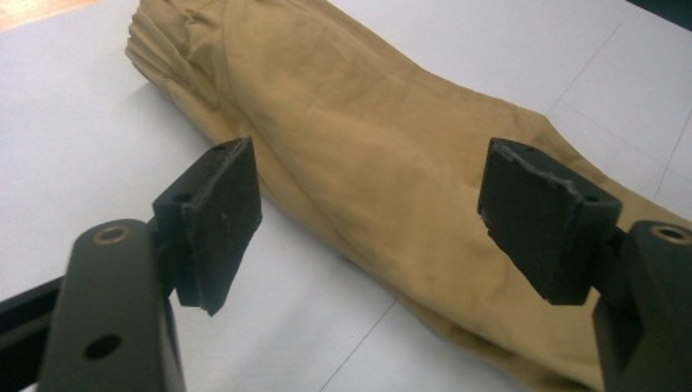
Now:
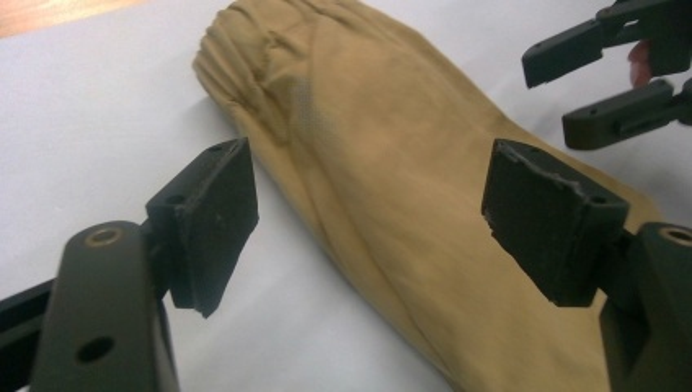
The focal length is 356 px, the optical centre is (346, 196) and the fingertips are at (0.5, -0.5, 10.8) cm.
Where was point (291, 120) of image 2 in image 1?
[216, 83]
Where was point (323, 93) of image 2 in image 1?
[236, 53]
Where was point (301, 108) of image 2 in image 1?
[221, 70]
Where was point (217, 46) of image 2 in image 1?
[144, 30]
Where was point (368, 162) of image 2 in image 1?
[281, 104]
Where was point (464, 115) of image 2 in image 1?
[376, 66]
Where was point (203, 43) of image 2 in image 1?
[131, 30]
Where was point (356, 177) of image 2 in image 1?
[272, 116]
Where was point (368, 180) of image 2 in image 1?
[282, 118]
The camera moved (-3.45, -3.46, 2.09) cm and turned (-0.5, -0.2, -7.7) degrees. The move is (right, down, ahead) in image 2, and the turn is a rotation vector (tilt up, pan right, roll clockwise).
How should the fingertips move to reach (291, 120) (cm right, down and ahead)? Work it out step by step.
In image 1: (216, 83)
Lens distortion: small
Corrected for the turn = (216, 83) rotated by (0.5, 0.2, 7.7) degrees = (234, 63)
Disparity in x = 234 - 291 = -57 px
Pixels from centre = 234 - 346 = -112 px
Depth = (focal length · move right - pixels from centre · move ahead) / disparity = (356 · (-3.45) - (-112) · 2.09) / (-57) = (-1228.2 - (-234.08)) / (-57) = -994.12 / (-57) = 17.4 cm
Right of the camera = (x - centre x) · depth / focal length = (291 - 346) · 17.4 / 356 = -2.7 cm
Down from the camera = (y - centre y) · depth / focal length = (120 - 196) · 17.4 / 356 = -3.7 cm
Offset = (right, down, depth) - fingertips = (-2.7, -3.7, 17.4) - (0.5, -0.5, 10.8) = (-3.2, -3.2, 6.6) cm
Between the fingers? no
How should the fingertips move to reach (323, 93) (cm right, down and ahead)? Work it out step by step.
In image 1: (236, 53)
Lens distortion: small
Corrected for the turn = (236, 53) rotated by (0.5, 0.2, 7.7) degrees = (257, 36)
Disparity in x = 257 - 323 = -66 px
Pixels from centre = 257 - 346 = -89 px
Depth = (focal length · move right - pixels from centre · move ahead) / disparity = (356 · (-3.45) - (-89) · 2.09) / (-66) = (-1228.2 - (-186.01)) / (-66) = -1042.19 / (-66) = 15.8 cm
Right of the camera = (x - centre x) · depth / focal length = (323 - 346) · 15.8 / 356 = -1.0 cm
Down from the camera = (y - centre y) · depth / focal length = (93 - 196) · 15.8 / 356 = -4.6 cm
Offset = (right, down, depth) - fingertips = (-1.0, -4.6, 15.8) - (0.5, -0.5, 10.8) = (-1.5, -4.1, 5.0) cm
Between the fingers? no
